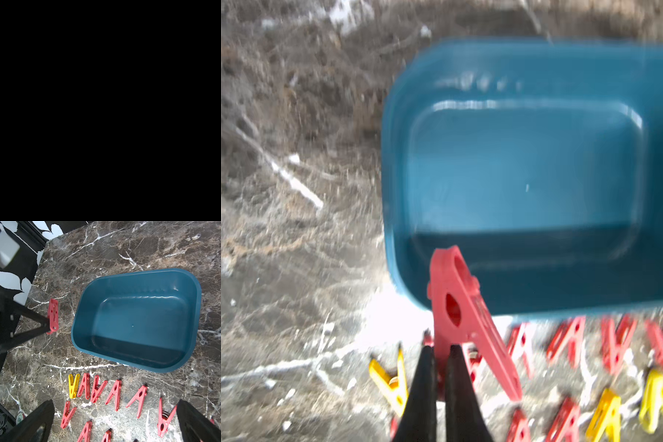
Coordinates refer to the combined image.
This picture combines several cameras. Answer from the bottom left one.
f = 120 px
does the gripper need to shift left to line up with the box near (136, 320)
No
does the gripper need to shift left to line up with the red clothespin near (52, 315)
Yes
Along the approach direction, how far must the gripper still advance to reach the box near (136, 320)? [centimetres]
20.8 centimetres
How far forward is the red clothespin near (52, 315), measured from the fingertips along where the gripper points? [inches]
5.3 inches
